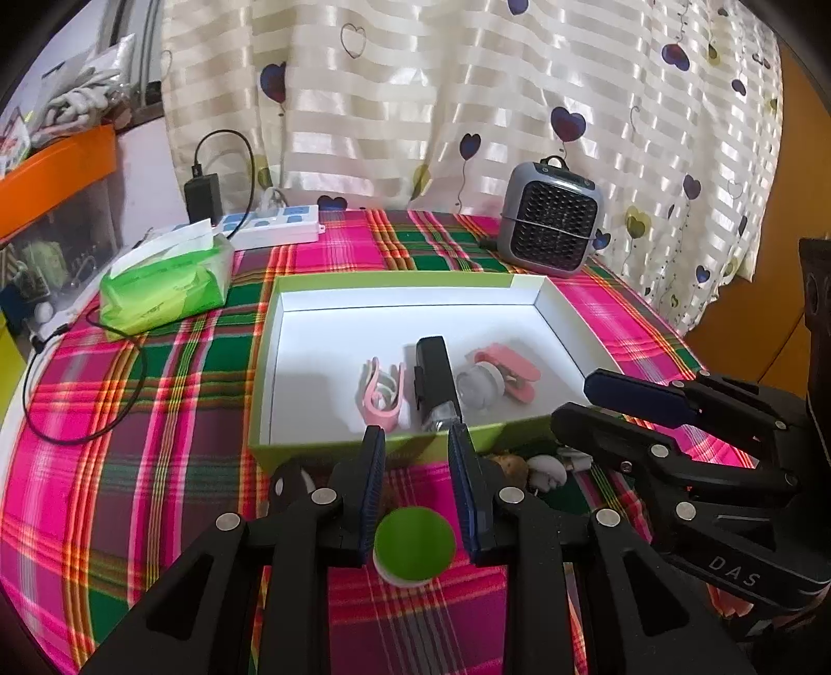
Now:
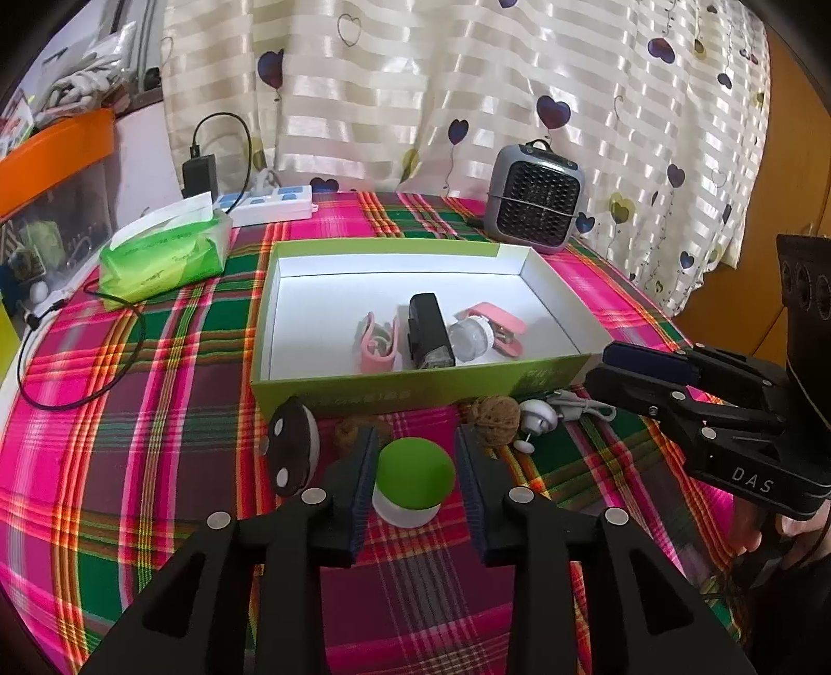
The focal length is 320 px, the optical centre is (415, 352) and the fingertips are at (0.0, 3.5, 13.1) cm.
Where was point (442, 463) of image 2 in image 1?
[444, 531]
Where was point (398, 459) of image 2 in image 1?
[400, 526]
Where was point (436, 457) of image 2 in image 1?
[438, 526]
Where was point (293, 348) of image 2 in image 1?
[295, 395]
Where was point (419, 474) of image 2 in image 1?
[420, 541]
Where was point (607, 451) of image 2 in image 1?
[617, 502]
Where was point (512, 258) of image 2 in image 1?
[526, 288]
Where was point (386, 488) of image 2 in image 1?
[387, 555]
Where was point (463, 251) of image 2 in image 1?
[474, 282]
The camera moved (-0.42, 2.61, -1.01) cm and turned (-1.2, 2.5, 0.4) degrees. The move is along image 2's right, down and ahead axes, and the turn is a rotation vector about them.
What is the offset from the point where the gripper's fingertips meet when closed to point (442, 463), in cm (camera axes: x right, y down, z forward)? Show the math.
In image 1: (444, 531)
Lens distortion: too large to triangulate
Estimated depth ≈ 12.9 cm
Right of the camera ≈ 1.1 cm
Down from the camera ≈ 4.7 cm
From the fingertips = (right, down, depth) - fingertips = (1.1, 4.7, 12.9) - (0.0, 3.5, 13.1) = (1.1, 1.2, -0.2) cm
If I closed now, would that point be between the fingertips? maybe
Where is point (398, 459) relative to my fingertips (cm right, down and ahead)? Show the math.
In image 1: (400, 526)
Lens distortion: too large to triangulate
Estimated depth ≈ 12.8 cm
Right of the camera ≈ -0.7 cm
Down from the camera ≈ 4.5 cm
From the fingertips = (right, down, depth) - fingertips = (-0.7, 4.5, 12.8) - (0.0, 3.5, 13.1) = (-0.7, 1.0, -0.3) cm
If I closed now, would that point be between the fingertips? yes
